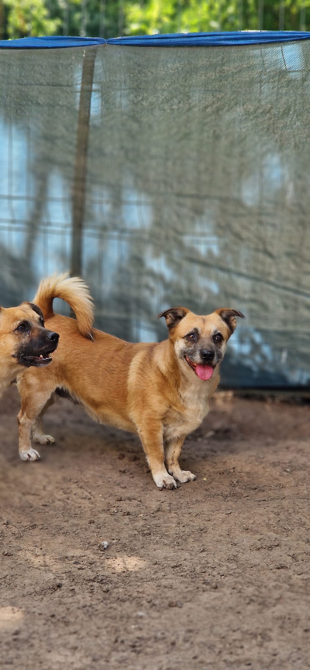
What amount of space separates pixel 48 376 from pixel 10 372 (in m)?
0.44

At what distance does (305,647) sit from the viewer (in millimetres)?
2578

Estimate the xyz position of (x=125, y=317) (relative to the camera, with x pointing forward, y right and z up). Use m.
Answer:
(6.43, -0.31, 0.18)

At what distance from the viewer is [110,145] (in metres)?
5.95

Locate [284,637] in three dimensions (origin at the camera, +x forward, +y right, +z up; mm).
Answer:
(2639, 556, -1301)

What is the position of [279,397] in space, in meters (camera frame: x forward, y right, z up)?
(6.67, 1.35, -0.69)

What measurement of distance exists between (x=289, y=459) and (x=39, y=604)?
2.62 meters

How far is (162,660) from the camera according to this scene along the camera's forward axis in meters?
2.53

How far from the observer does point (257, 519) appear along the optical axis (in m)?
3.89

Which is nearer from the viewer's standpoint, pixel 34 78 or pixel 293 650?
pixel 293 650

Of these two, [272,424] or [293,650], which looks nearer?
[293,650]

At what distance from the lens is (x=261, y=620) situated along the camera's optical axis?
9.03 feet

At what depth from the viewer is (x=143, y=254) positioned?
6.26m

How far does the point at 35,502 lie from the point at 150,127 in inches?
142

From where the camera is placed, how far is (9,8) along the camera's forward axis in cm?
1231

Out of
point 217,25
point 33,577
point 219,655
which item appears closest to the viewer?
point 219,655

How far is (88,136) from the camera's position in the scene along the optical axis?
593cm

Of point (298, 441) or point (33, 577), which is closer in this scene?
point (33, 577)

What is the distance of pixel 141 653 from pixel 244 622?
19.3 inches

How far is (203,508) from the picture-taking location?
13.5 ft

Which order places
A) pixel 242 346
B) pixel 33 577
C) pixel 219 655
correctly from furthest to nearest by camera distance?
1. pixel 242 346
2. pixel 33 577
3. pixel 219 655

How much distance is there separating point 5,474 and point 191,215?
3067 mm

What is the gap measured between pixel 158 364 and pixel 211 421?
6.34 feet
